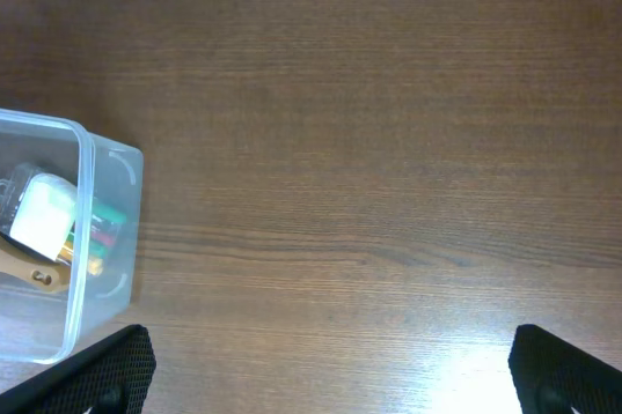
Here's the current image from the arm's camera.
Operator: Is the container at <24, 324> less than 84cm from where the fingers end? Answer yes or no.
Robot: yes
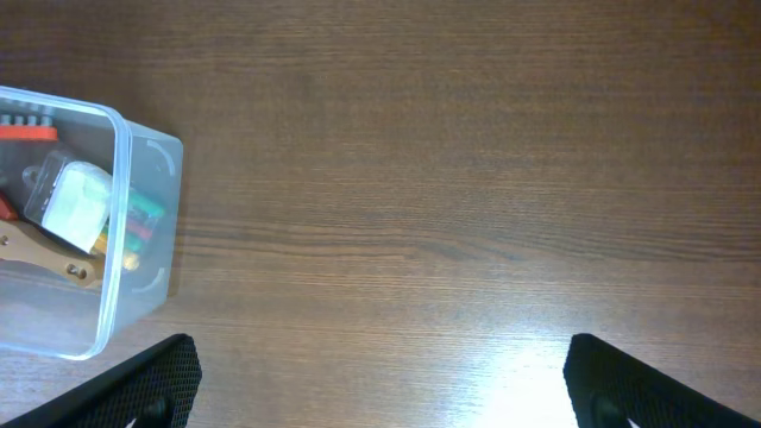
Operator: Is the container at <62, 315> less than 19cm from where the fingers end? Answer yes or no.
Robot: no
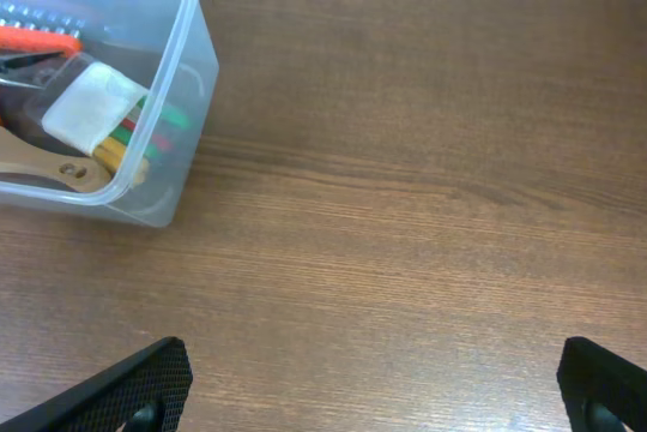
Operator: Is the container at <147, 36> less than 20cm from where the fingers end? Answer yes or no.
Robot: no
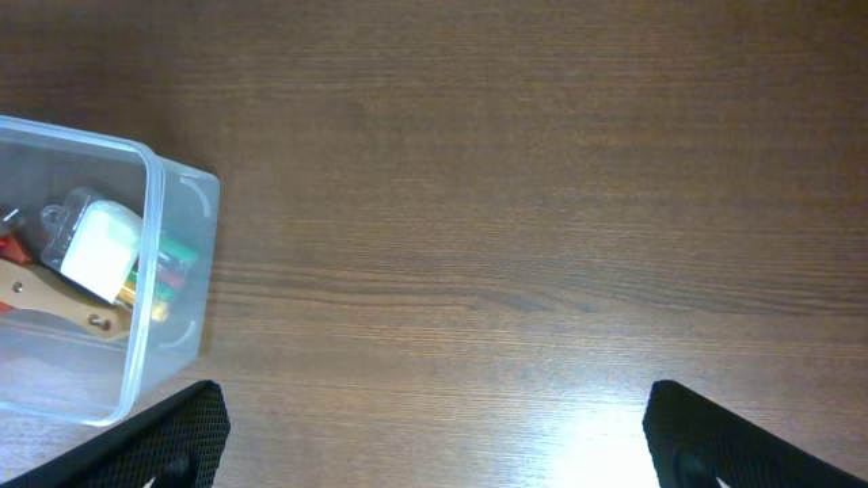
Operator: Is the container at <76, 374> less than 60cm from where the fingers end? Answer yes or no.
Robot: yes
